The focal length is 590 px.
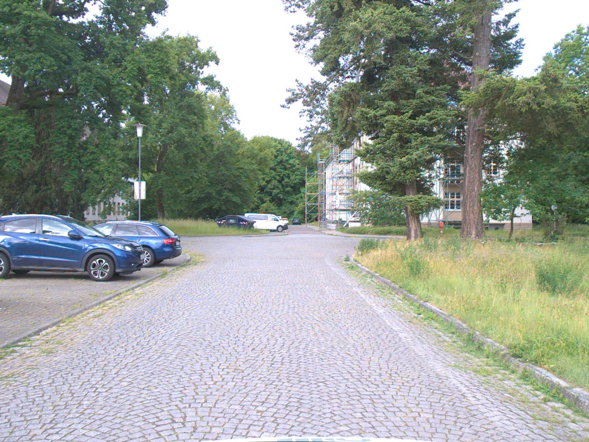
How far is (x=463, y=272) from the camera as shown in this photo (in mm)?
13842

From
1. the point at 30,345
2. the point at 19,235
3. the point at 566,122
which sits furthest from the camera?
the point at 566,122

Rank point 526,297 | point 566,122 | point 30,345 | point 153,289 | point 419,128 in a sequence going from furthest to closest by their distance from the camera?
point 419,128 → point 566,122 → point 153,289 → point 526,297 → point 30,345

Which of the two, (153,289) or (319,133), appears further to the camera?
(319,133)

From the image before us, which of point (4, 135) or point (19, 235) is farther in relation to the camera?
point (4, 135)

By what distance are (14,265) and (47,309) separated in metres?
5.27

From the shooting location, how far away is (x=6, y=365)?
664cm

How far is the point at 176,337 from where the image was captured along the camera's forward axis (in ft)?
24.7

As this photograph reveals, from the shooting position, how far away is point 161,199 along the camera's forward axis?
71.3 meters

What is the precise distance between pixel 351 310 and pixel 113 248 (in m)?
7.26

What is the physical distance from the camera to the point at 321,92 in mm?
31659

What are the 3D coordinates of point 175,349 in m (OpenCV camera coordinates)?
(-1.38, 1.42, 6.91)

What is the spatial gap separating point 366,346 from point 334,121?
23167 millimetres

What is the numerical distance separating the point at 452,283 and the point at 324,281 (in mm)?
4373

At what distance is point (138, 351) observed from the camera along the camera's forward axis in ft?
22.5

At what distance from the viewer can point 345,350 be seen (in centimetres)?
717

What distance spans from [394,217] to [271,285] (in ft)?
139

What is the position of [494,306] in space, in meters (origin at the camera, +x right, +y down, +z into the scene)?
(3.04, 1.23, 9.03)

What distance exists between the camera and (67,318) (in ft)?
31.3

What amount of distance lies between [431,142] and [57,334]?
20568 mm

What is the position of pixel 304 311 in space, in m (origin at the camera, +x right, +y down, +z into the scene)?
(0.18, 1.46, 10.05)

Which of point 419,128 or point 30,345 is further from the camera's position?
point 419,128

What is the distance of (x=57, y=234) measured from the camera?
640 inches
